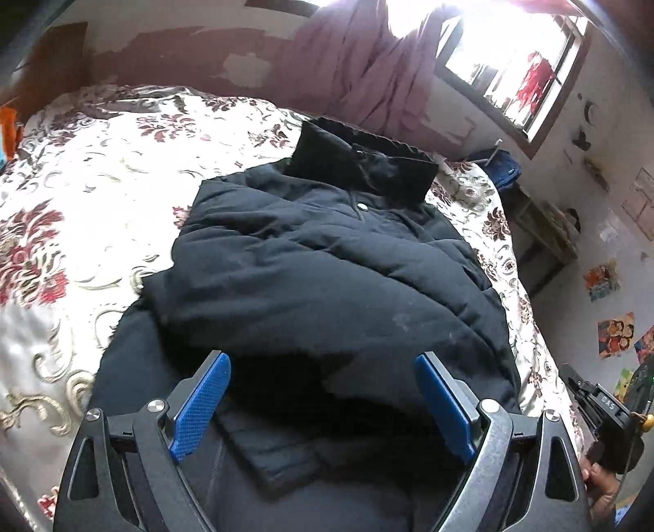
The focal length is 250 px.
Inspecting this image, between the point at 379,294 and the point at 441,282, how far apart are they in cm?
6.6

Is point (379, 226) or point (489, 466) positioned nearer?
point (489, 466)

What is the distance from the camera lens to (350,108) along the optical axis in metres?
0.87

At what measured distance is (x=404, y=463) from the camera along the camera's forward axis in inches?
4.94

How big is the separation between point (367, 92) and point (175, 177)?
909mm

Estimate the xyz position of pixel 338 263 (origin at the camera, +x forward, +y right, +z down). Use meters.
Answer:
(0.186, 0.011, -0.014)

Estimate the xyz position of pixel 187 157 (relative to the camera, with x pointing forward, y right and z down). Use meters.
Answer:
(0.330, -0.222, -0.202)

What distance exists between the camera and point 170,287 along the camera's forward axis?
0.581 feet

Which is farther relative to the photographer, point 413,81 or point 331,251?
point 413,81

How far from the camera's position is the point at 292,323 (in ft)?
0.50

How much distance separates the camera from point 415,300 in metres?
0.17

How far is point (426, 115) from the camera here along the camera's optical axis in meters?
0.94

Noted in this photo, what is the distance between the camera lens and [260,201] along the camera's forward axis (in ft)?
0.84

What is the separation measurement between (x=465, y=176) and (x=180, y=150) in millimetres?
1083

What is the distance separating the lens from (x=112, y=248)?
187mm

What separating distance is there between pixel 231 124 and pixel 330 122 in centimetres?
29.5

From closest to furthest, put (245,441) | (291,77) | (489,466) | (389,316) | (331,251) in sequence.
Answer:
(489,466), (245,441), (389,316), (331,251), (291,77)

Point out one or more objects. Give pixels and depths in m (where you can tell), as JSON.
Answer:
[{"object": "purple curtain", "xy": [360, 70], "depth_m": 0.743}, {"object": "dark navy padded jacket", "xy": [327, 262], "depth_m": 0.184}, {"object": "bright window", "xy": [511, 61]}]
